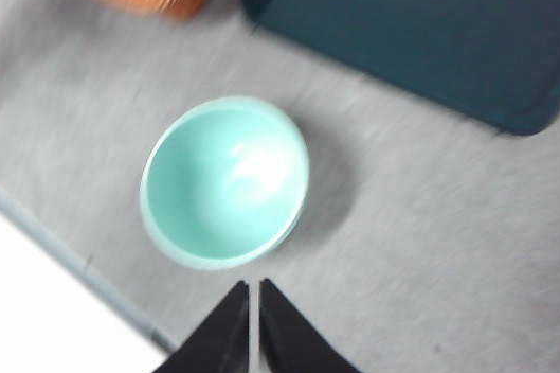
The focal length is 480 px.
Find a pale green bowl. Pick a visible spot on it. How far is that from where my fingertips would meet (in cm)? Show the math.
Where the fingertips would meet: pixel (255, 295), depth ≈ 12.3 cm
Pale green bowl: pixel (226, 177), depth ≈ 38.4 cm
Ahead = object depth − fingertip depth = 38.4 − 12.3 = 26.1 cm
Right of the fingertips ≈ -2.2 cm
Down from the fingertips ≈ -3.2 cm
Straight-line distance = √(ahead² + right² + down²) = √(26.1² + (-2.2)² + (-3.2)²) = 26.4 cm
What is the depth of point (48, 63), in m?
0.49
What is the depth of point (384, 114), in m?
0.36
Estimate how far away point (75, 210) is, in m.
0.42
